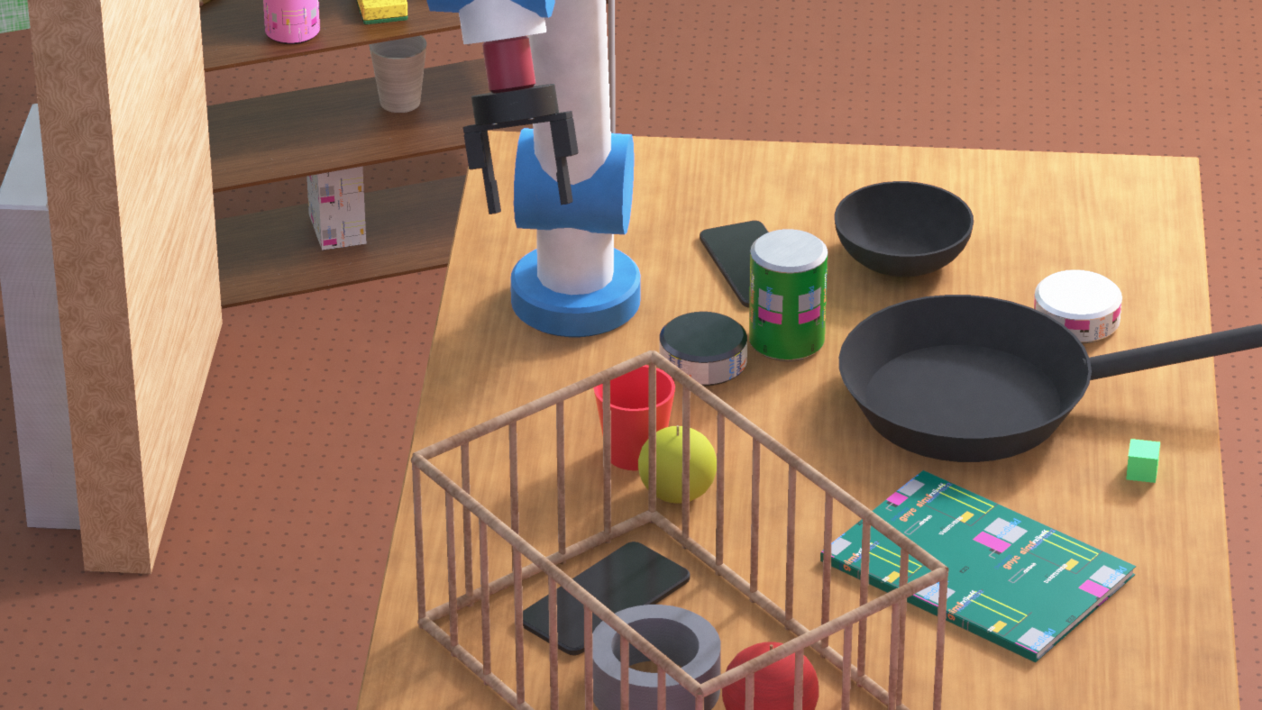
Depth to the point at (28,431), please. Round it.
512 centimeters
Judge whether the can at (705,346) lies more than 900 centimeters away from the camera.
Nope
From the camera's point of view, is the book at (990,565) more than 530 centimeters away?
Nope
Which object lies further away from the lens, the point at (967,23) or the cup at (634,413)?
The point at (967,23)
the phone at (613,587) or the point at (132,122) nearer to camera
The phone at (613,587)
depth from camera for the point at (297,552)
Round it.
517 centimeters
